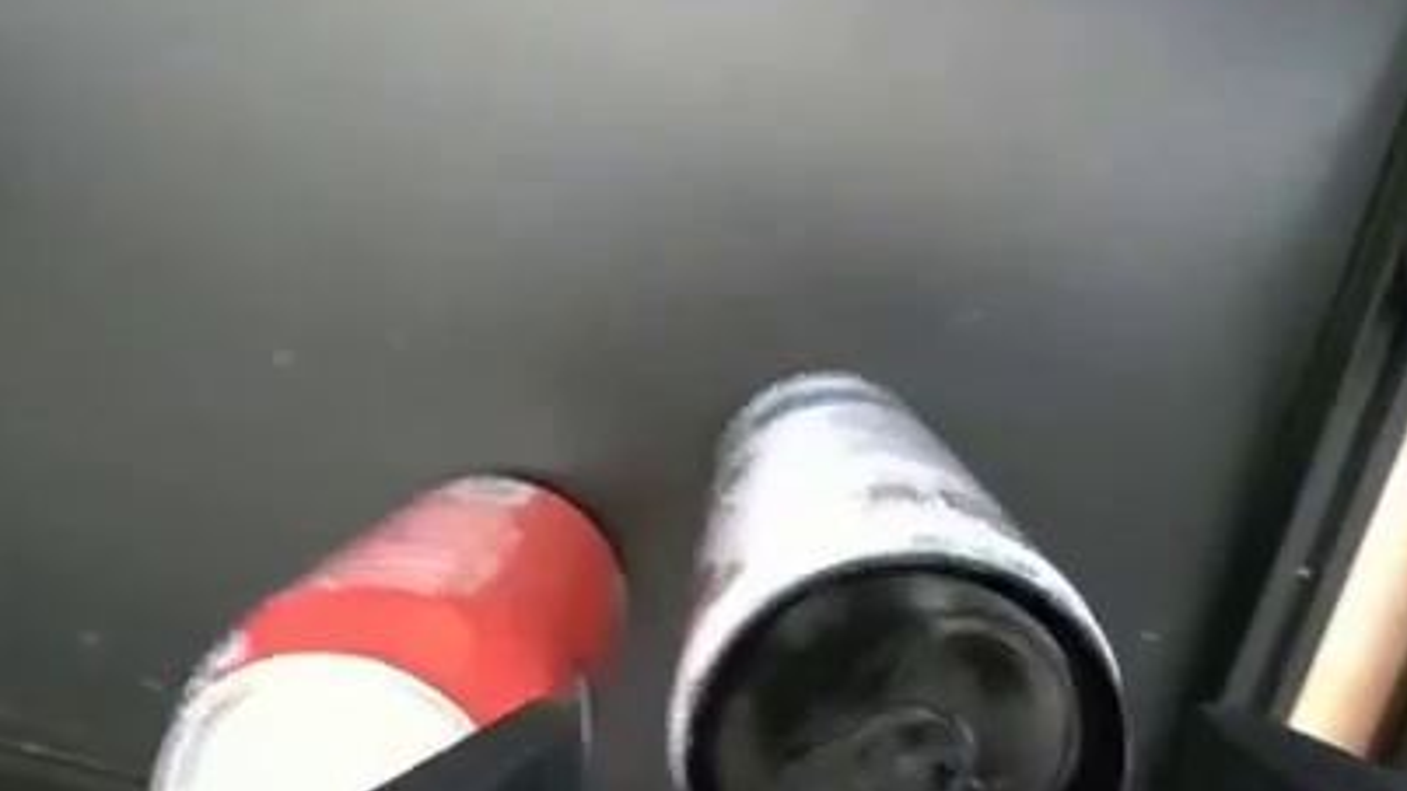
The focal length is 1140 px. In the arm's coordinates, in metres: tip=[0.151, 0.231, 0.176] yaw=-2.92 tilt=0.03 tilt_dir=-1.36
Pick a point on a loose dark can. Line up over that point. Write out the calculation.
Loose dark can: pixel (904, 708)
Going straight down, the gripper lands at: (868, 621)
Error right in the image ≈ 0.004 m
Error up in the image ≈ -0.010 m
Image right, in the arm's axes = (cos(yaw), sin(yaw)) = (cos(-2.92), sin(-2.92)) = (-0.976, -0.220)
Image up, in the arm's axes = (-sin(yaw), cos(yaw)) = (0.220, -0.976)
Move = error right × image right + error up × image up = 0.004 × (-0.976, -0.220) + (-0.010) × (0.220, -0.976) = (-0.006, 0.009) m
Goal = tip + move = (0.151, 0.231) + (-0.006, 0.009) = (0.145, 0.240) m
Distance to move = √((-0.006)² + 0.009²) = 0.011 m
Lined up before the move (within 0.02 m)? 0.011 < 0.02, so yes
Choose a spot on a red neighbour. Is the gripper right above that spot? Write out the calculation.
Red neighbour: pixel (376, 691)
Going straight down, the gripper lands at: (868, 621)
Error right in the image ≈ -0.071 m
Error up in the image ≈ -0.024 m
Image right, in the arm's axes = (cos(yaw), sin(yaw)) = (cos(-2.92), sin(-2.92)) = (-0.976, -0.220)
Image up, in the arm's axes = (-sin(yaw), cos(yaw)) = (0.220, -0.976)
Move = error right × image right + error up × image up = -0.071 × (-0.976, -0.220) + (-0.024) × (0.220, -0.976) = (0.064, 0.039) m
Goal = tip + move = (0.151, 0.231) + (0.064, 0.039) = (0.215, 0.270) m
Distance to move = √(0.064² + 0.039²) = 0.075 m
Lined up (within 0.02 m)? 0.075 ≥ 0.02, so no
